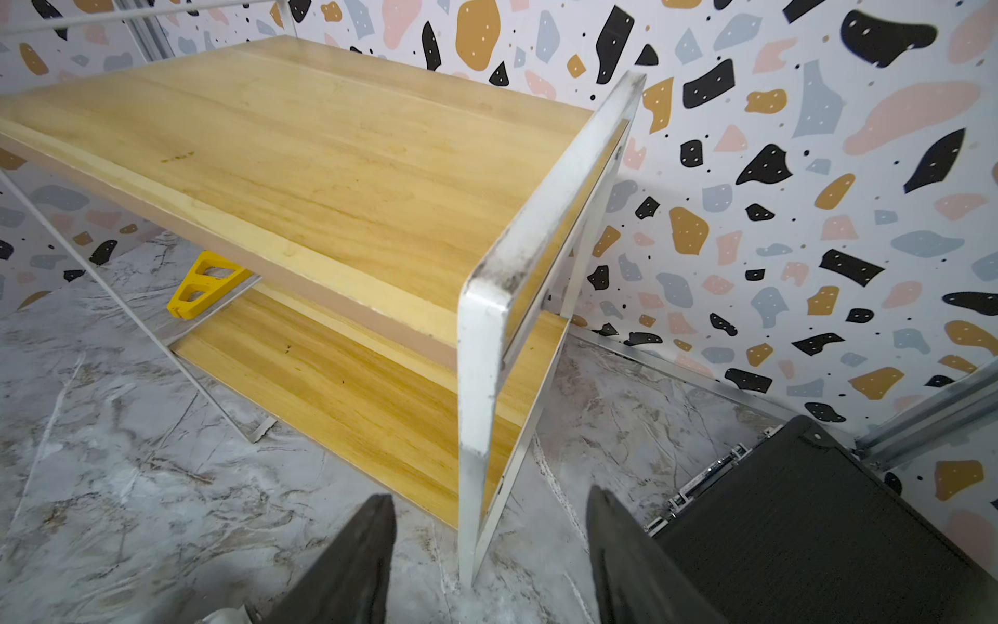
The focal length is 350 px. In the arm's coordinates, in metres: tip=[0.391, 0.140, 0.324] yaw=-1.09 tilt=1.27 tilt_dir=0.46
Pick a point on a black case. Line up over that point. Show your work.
Black case: pixel (838, 529)
Where the gripper would land: below the picture
Offset right in the picture ≈ 0.341 m
Offset up in the picture ≈ 0.072 m
Picture right, in the arm's axes = (cos(yaw), sin(yaw)) = (cos(-1.09), sin(-1.09)) = (0.462, -0.887)
Picture up, in the arm's axes = (-sin(yaw), cos(yaw)) = (0.887, 0.462)
Move = offset right · picture right + offset up · picture up = 0.341 · (0.462, -0.887) + 0.072 · (0.887, 0.462) = (0.221, -0.269) m
Target = tip + move = (0.391, 0.140) + (0.221, -0.269) = (0.612, -0.129) m
Distance to move = √(0.221² + (-0.269)²) = 0.348 m
Lined up already (within 0.02 m)? 0.348 ≥ 0.02, so no
